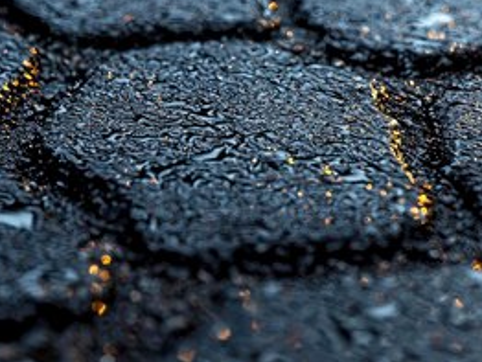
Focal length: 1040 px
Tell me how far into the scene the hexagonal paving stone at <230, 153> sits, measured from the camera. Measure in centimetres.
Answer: 29.5
